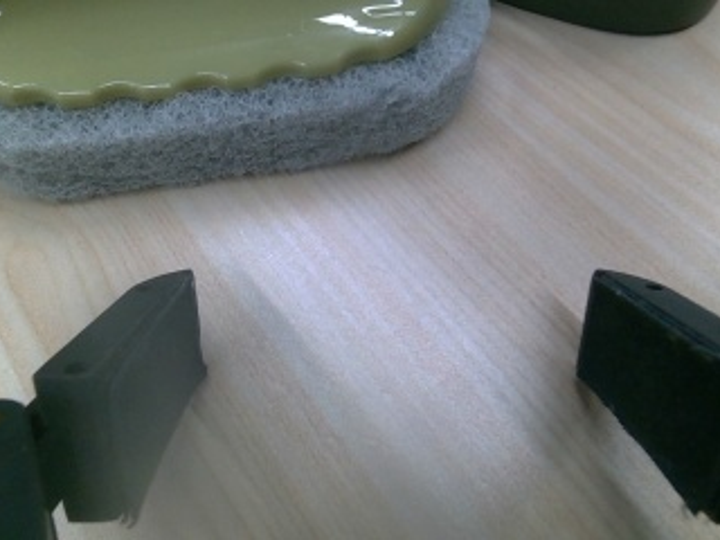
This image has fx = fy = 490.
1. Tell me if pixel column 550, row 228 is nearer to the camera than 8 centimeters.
nope
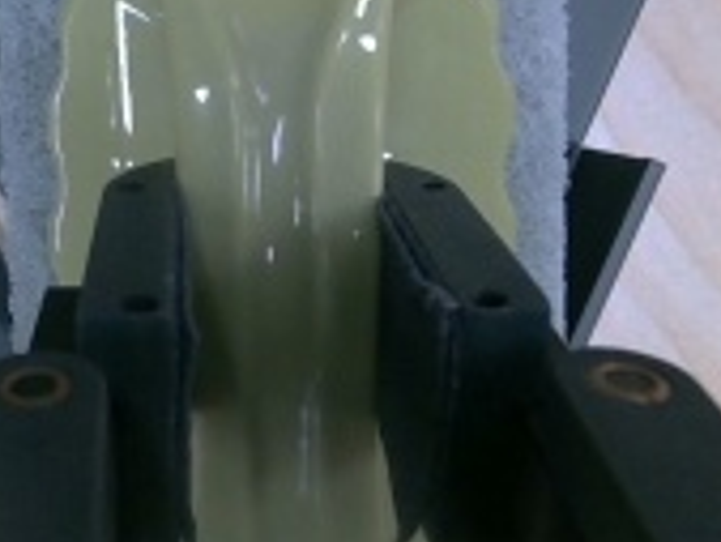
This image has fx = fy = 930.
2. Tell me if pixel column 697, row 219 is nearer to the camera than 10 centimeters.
nope
